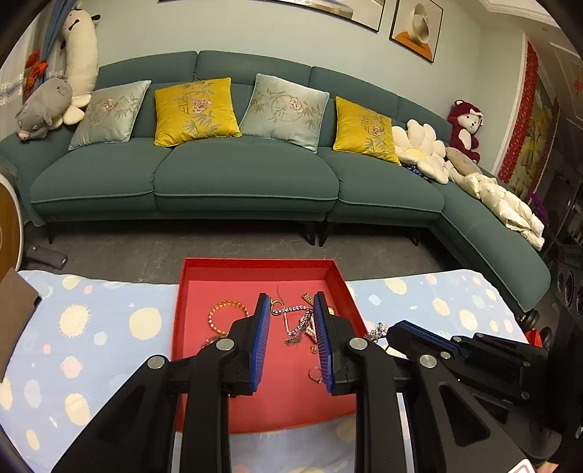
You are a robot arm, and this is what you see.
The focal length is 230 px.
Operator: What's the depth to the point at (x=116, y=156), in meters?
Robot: Approximately 0.69 meters
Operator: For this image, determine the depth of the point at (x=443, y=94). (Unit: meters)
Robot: Approximately 1.45 meters
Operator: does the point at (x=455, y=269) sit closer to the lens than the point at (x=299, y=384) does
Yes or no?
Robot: No
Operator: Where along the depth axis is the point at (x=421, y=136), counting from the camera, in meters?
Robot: Approximately 1.32 meters
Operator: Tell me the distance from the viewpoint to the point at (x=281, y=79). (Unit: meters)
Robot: Approximately 1.05 meters
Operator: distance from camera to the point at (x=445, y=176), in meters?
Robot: Approximately 1.27 meters
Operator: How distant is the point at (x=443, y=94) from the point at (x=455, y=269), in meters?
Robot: Approximately 1.56 meters
